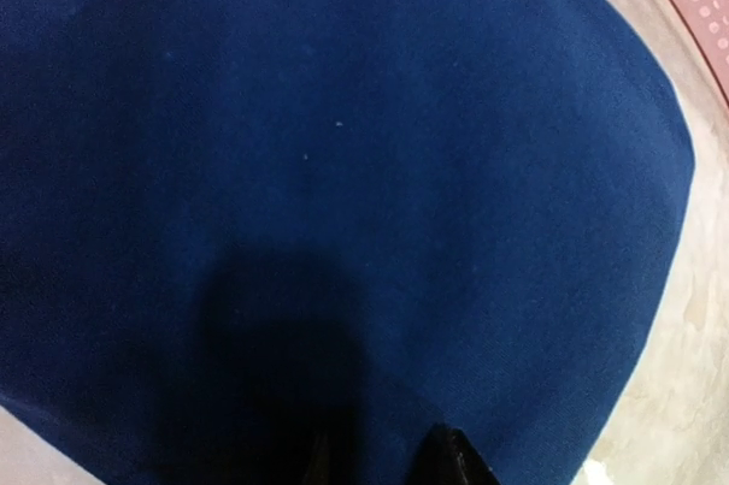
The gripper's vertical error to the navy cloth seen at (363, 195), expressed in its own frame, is fifty-five millimetres up.
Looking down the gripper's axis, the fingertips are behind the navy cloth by twenty-nine millimetres.
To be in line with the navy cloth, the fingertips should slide five millimetres to the left.
